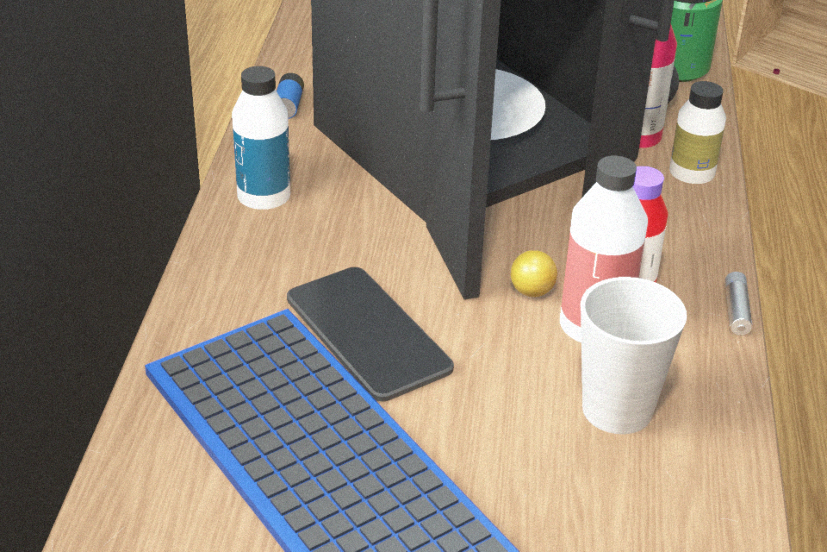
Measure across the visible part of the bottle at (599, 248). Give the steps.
Physical size ~ 5.8 cm
Endpoints: (568, 245), (642, 254)
Size in pixels = sqrt((642 - 568)**2 + (254 - 245)**2) = 75 px
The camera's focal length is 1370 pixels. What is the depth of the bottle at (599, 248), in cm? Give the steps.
Distance from the camera = focal length * physical size / size in pixels = 1370 * 5.8 / 75 = 105.9 cm
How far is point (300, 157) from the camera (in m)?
1.337
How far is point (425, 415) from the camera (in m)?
1.056
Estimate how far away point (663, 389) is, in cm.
108.6
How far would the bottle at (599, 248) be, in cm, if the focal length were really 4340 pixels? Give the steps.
Distance from the camera = focal length * physical size / size in pixels = 4340 * 5.8 / 75 = 335.6 cm
